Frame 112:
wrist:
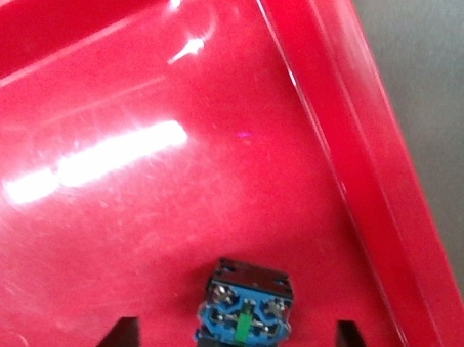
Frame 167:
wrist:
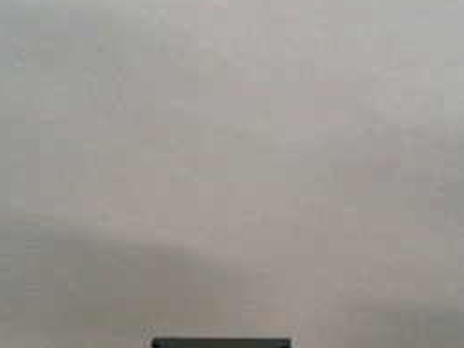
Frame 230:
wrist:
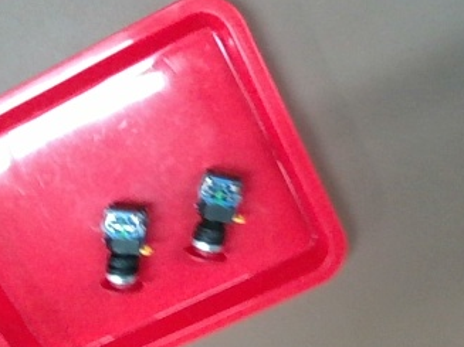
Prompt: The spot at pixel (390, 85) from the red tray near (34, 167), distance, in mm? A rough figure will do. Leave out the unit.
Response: 319

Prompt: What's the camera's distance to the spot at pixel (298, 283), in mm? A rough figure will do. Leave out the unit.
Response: 480

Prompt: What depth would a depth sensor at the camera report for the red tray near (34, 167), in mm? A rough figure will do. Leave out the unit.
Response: 493

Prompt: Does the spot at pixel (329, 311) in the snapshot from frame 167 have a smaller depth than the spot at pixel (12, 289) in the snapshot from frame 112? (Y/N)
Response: N

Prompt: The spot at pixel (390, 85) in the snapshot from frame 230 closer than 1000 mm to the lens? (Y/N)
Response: Y

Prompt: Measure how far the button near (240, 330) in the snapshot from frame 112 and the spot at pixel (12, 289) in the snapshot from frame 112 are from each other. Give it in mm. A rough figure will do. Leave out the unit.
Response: 111

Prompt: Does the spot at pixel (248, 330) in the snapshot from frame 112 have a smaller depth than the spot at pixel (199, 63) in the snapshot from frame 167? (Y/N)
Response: Y

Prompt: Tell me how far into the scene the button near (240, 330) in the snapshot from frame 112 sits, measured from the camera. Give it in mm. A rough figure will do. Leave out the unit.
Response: 149

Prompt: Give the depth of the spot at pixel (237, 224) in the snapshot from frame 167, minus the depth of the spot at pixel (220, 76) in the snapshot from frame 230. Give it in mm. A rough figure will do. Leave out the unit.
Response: -231

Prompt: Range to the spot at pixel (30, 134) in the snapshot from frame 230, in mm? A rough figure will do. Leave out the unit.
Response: 487

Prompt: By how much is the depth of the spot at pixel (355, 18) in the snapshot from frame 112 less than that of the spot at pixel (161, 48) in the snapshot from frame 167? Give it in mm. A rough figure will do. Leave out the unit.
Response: 99

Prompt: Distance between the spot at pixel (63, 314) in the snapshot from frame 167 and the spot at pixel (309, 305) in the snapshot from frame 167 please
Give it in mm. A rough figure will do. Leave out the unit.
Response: 89

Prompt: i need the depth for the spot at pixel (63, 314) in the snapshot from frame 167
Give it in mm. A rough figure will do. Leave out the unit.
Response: 255

